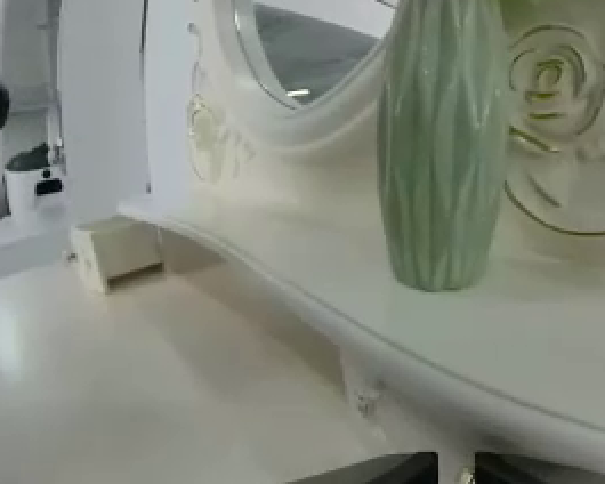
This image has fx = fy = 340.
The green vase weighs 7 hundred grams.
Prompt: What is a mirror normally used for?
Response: A mirror is normally used for seeing your own reflection.

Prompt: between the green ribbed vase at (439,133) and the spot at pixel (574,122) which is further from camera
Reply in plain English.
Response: Farther: the spot at pixel (574,122)

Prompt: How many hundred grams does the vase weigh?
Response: The vase weighs 7 hundred grams.

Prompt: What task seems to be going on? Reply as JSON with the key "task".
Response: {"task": "closing or opening a small drawer on a white dressing table"}

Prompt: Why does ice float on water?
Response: Ice floats because it is less dense than liquid water.

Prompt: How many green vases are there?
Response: There is one green vase.

